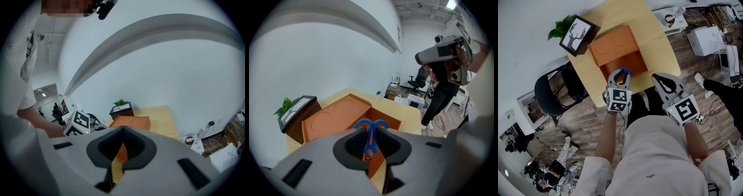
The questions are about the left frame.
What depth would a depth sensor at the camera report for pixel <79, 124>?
About 13.1cm
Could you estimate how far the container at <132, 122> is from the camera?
About 36.1cm
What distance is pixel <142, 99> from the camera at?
About 59.3cm
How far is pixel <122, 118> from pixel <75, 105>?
About 209.3cm
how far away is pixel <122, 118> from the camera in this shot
About 44.0cm
